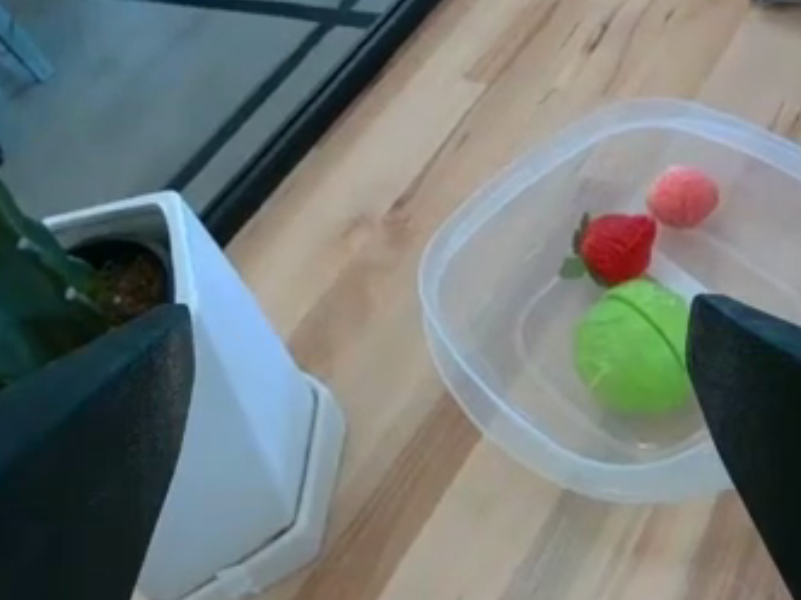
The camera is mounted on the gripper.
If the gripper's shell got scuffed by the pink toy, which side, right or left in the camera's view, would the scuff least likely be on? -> Left
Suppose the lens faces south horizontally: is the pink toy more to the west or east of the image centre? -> West
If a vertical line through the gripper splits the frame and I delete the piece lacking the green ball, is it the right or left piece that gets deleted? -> Left
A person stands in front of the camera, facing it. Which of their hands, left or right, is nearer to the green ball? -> Left
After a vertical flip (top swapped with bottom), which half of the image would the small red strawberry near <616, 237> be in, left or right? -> Right
